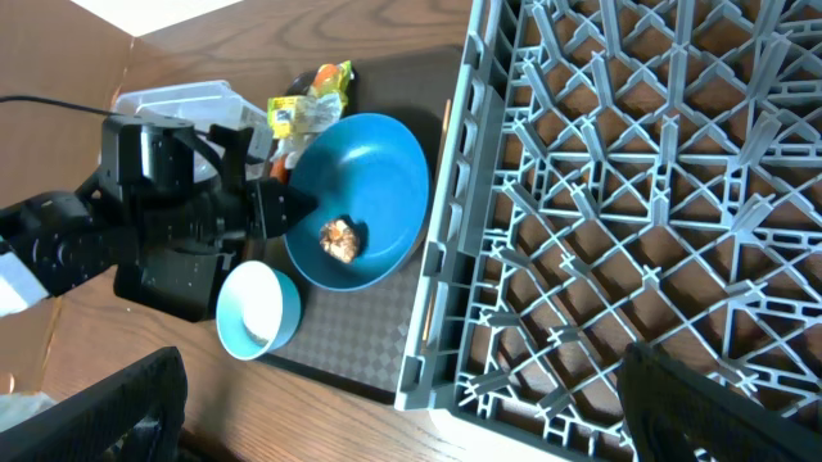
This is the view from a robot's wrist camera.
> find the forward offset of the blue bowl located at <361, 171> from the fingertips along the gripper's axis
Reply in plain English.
Ignoring sideways offset, the blue bowl located at <361, 171> is ahead of the fingertips along the gripper's axis by 42.9 centimeters.
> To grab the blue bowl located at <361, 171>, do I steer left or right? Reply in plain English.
In the photo, the blue bowl located at <361, 171> is found to the left of the gripper.
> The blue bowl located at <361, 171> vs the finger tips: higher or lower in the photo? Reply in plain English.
In the photo, the blue bowl located at <361, 171> appears higher than the finger tips.
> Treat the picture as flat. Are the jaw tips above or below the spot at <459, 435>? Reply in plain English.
The jaw tips appear above the spot at <459, 435> in the picture.
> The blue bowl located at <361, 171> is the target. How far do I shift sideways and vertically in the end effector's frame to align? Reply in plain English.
The alignment correction needed for the blue bowl located at <361, 171> in the gripper frame is 5.9 centimeters left and 7.9 centimeters down.
